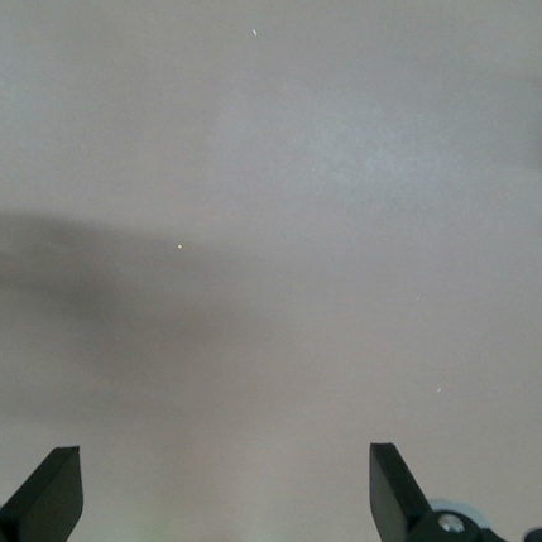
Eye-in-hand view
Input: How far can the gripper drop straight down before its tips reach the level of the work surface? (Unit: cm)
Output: 46.9 centimeters
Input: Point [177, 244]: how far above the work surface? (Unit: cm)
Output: 0.0 centimeters
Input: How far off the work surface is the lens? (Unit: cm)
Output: 61.9 centimeters
